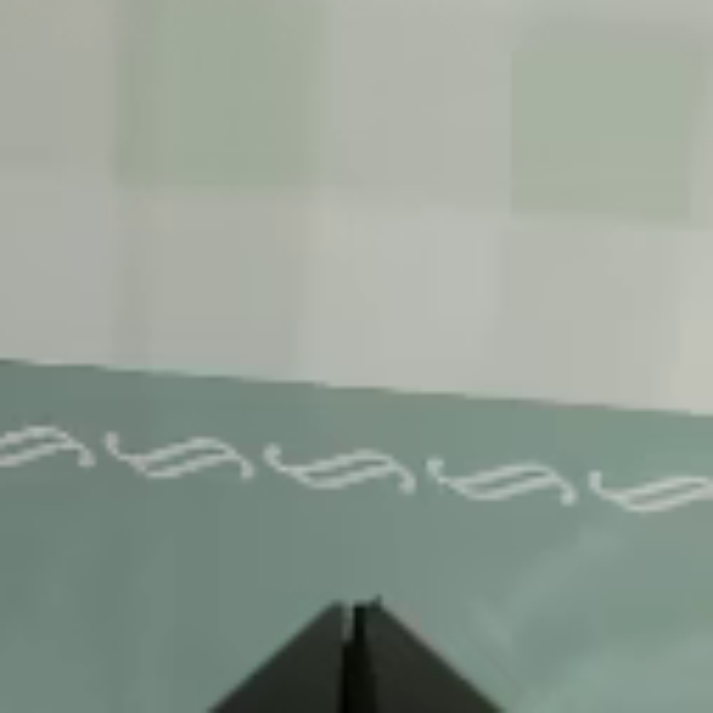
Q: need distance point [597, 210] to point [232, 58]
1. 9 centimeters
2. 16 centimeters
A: 1
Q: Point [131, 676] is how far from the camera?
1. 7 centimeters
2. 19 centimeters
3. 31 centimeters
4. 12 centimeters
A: 3
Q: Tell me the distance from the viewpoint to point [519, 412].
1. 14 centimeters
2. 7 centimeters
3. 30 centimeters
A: 3
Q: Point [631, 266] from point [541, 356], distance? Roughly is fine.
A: 3 centimeters
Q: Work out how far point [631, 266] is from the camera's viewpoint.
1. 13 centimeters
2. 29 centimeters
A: 2
